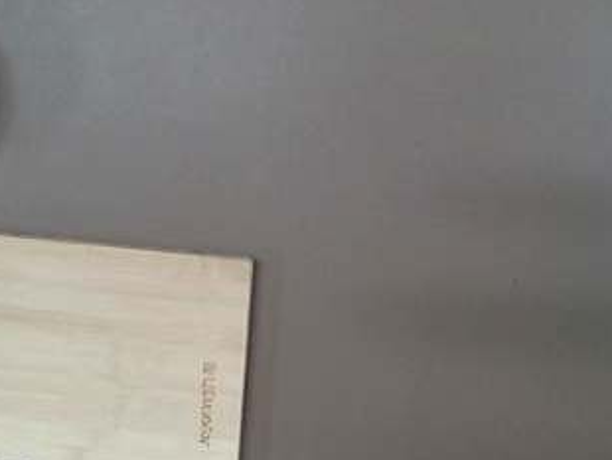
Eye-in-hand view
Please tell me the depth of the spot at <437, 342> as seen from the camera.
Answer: It's 59.7 cm away.
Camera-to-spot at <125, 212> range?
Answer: Estimated at 59.5 cm.
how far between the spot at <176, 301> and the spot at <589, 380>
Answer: I'd say 32.7 cm.
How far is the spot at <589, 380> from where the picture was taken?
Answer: It's 59.5 cm away.
